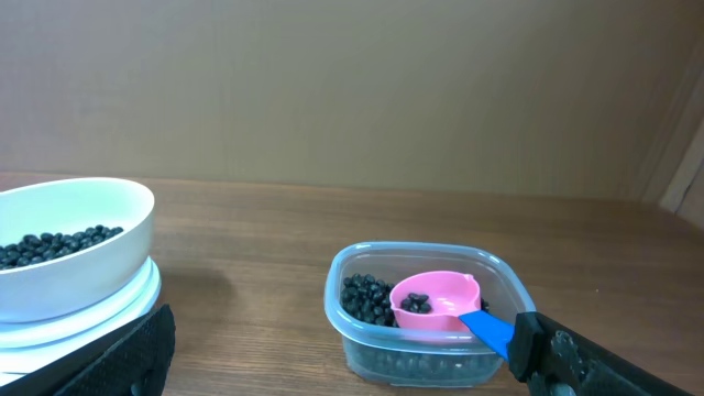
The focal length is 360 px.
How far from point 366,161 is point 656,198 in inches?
20.47

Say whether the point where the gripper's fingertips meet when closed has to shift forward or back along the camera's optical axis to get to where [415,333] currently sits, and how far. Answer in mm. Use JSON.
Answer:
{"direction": "forward", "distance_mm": 147}

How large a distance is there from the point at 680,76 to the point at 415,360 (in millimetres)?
625

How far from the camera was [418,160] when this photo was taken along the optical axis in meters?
0.616

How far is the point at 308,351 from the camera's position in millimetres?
314

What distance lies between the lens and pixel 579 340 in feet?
0.242

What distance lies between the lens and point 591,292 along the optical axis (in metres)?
0.403

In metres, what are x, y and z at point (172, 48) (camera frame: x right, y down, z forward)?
(-0.273, -0.230, 0.549)

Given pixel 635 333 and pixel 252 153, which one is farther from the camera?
pixel 252 153

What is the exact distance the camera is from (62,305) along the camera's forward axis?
271 mm

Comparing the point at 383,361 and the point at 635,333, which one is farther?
the point at 635,333

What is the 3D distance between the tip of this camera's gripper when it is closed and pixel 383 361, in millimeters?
193

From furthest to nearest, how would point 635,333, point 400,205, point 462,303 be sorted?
point 400,205 → point 635,333 → point 462,303

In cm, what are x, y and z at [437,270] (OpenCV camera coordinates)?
(8.5, 7.0, 34.1)

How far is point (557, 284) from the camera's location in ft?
1.356

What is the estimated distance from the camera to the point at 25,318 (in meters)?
0.263

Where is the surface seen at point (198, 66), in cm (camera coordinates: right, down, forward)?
(-23.6, -20.6, 56.0)

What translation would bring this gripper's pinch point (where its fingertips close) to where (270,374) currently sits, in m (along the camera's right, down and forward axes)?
(-0.064, 0.111, 0.197)

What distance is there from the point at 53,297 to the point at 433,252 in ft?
1.019

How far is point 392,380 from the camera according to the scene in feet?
0.913

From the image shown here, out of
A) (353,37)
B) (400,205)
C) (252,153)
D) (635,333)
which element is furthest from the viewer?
(252,153)

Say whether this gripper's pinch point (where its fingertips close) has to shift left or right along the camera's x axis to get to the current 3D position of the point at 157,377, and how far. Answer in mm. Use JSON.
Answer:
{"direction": "left", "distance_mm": 47}

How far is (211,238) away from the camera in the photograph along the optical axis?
0.470m

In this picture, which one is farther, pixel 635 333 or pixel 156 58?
pixel 156 58

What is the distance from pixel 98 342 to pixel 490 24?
0.593 meters

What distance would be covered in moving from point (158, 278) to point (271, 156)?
0.309 metres

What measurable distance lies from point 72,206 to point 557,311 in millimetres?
523
